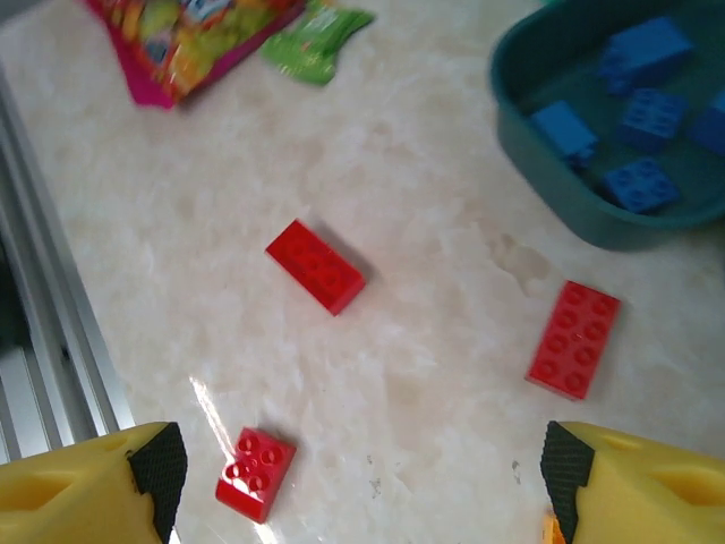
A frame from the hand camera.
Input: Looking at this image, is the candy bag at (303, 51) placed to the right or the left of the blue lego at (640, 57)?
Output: left
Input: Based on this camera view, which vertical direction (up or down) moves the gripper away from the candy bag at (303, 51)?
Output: down
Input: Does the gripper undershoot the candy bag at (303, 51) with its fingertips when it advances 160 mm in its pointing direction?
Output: Yes
